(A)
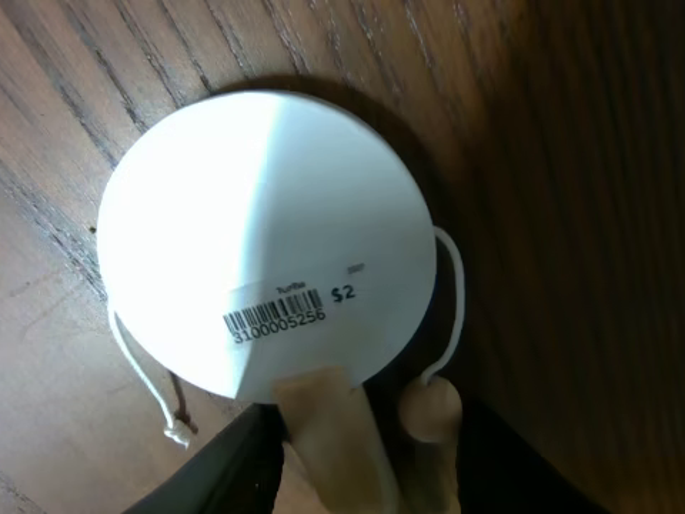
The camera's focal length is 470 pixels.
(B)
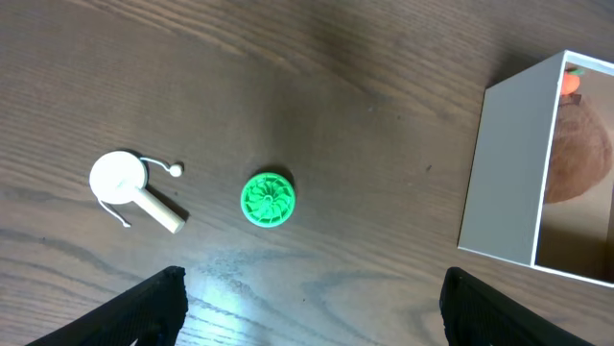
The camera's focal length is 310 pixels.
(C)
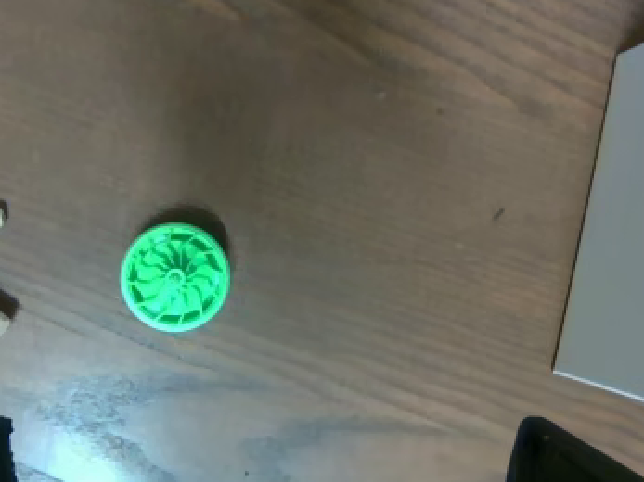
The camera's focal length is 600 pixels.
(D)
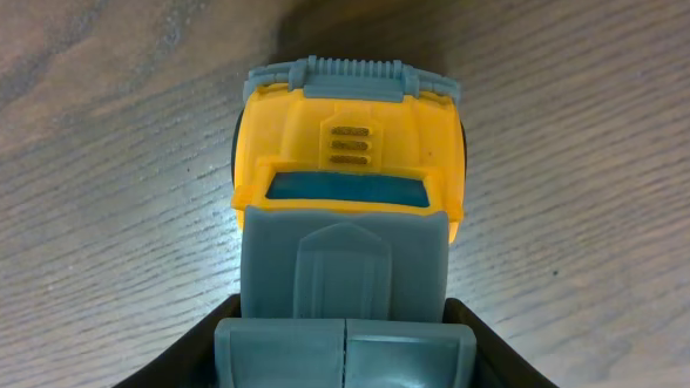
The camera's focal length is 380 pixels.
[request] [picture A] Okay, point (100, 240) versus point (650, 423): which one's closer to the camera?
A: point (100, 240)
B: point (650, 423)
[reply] A
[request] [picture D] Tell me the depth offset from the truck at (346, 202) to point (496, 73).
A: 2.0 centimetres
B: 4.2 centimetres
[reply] B
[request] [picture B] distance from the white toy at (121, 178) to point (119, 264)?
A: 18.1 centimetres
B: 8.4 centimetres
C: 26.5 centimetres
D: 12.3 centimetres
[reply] B
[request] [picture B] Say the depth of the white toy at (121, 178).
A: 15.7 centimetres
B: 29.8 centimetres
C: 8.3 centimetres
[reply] B
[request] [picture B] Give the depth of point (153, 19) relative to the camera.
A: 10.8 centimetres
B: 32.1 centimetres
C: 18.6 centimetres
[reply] B
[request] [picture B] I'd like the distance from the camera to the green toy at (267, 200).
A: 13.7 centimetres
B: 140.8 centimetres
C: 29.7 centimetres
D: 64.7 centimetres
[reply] C
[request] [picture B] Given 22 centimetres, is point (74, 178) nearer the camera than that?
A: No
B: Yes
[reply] A
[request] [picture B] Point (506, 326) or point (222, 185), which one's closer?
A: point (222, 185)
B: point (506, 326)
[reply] B
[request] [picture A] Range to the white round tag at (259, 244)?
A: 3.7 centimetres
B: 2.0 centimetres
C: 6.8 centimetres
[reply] C
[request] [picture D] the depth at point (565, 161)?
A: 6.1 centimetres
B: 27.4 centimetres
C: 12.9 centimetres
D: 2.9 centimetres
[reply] C
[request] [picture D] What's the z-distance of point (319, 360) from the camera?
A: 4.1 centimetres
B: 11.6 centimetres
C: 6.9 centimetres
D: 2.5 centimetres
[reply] C
